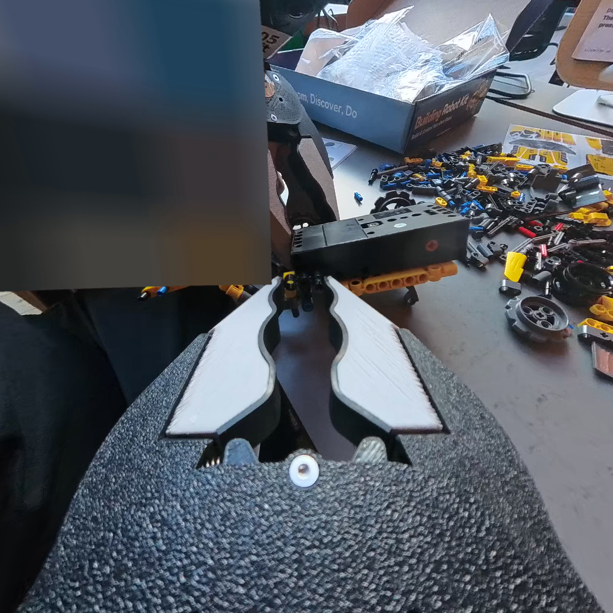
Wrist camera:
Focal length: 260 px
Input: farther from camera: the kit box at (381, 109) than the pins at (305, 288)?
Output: yes
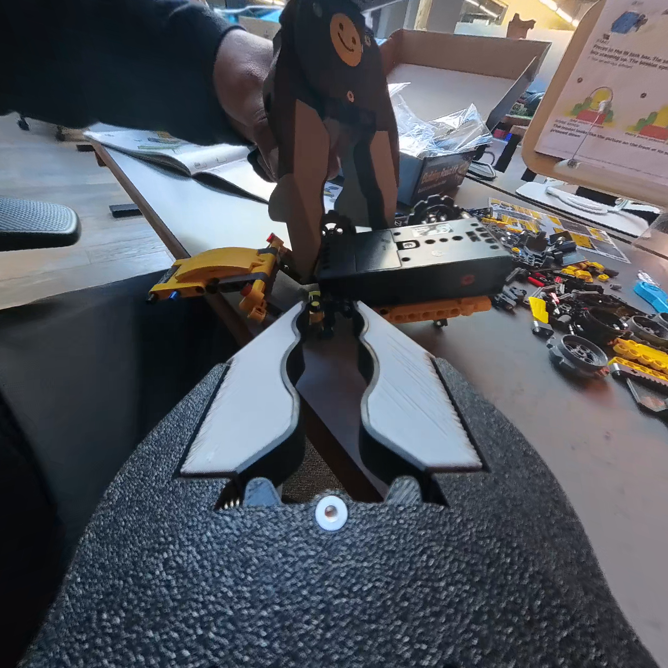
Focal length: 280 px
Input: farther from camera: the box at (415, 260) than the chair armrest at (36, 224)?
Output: no
